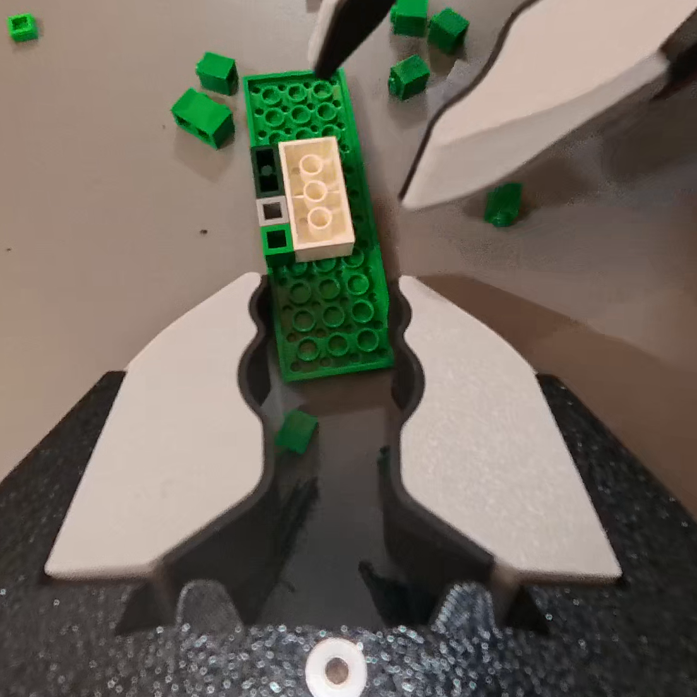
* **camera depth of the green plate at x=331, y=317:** 0.139 m.
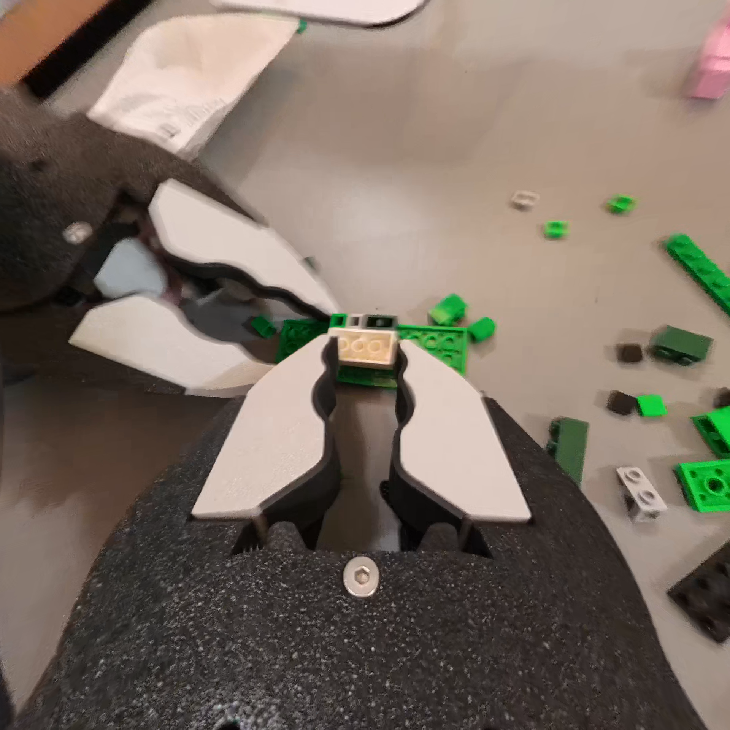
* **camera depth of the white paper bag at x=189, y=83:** 0.239 m.
